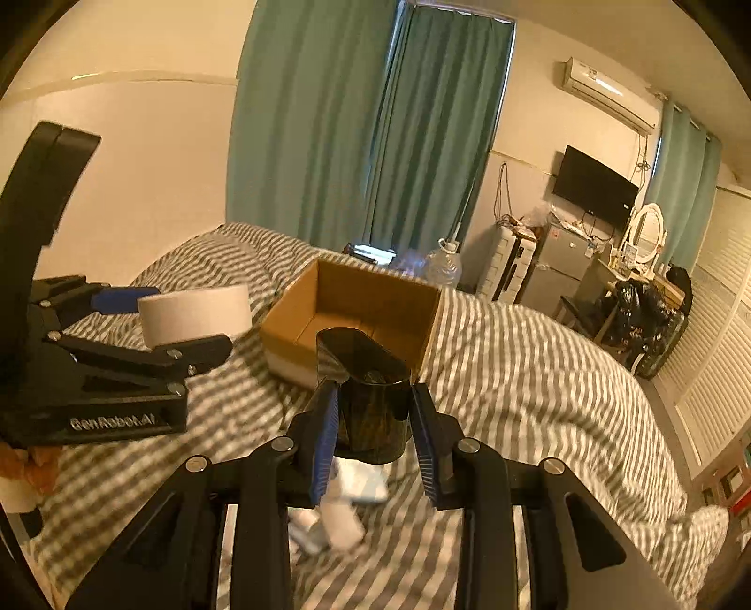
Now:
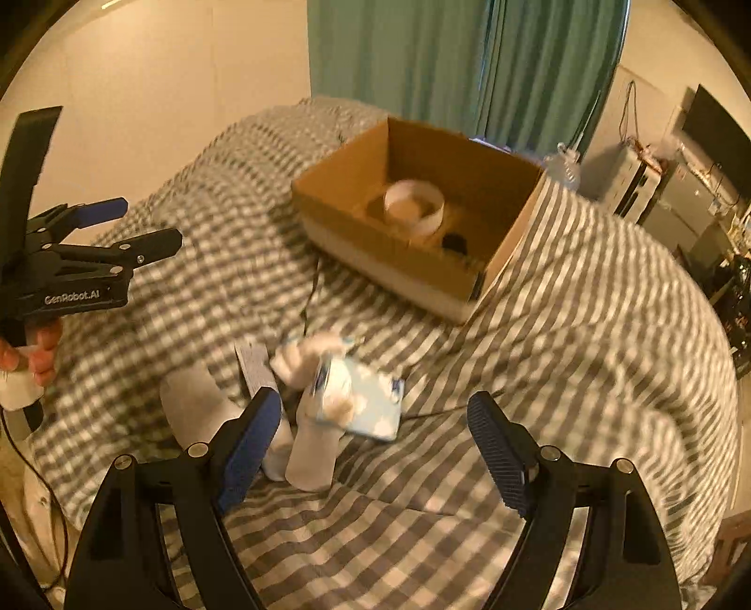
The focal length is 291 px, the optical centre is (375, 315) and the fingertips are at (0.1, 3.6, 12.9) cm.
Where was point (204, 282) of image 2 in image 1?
[203, 410]
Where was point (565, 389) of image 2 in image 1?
[488, 433]
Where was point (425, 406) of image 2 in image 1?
[399, 472]
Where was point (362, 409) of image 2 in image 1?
[366, 483]
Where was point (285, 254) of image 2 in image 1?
[254, 382]
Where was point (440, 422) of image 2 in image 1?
[413, 477]
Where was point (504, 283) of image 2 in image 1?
[423, 378]
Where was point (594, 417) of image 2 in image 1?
[513, 440]
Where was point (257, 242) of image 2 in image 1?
[232, 373]
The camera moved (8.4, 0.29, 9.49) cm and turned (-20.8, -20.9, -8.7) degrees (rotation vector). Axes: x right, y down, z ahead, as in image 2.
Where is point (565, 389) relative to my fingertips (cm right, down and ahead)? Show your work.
Match in image 1: (488, 433)
Lens distortion: too large to triangulate
Estimated depth ≈ 18.3 cm
Right of the camera ≈ 14.6 cm
Down from the camera ≈ 5.7 cm
Offset = (right, down, depth) − fingertips = (14.6, 5.7, 18.3) − (0.1, 3.6, 12.9) = (14.5, 2.1, 5.4) cm
Between the fingers? no
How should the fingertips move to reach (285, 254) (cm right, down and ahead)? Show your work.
Match in image 1: (254, 382)
Lens distortion: too large to triangulate
Estimated depth ≈ 33.7 cm
Right of the camera ≈ -10.9 cm
Down from the camera ≈ -7.4 cm
Offset = (right, down, depth) − fingertips = (-10.9, -7.4, 33.7) − (0.1, 3.6, 12.9) = (-11.0, -11.0, 20.8) cm
Between the fingers? no
